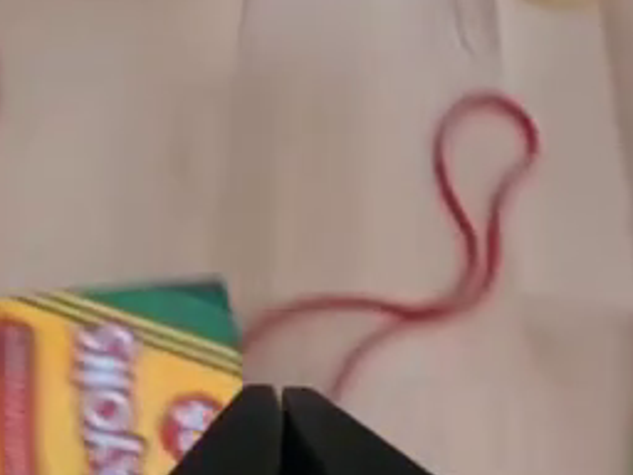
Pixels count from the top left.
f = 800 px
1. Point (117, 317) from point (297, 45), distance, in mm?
Just about 130 mm.
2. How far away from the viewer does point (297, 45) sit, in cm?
27.0 cm from the camera.
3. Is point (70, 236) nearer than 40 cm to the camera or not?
yes
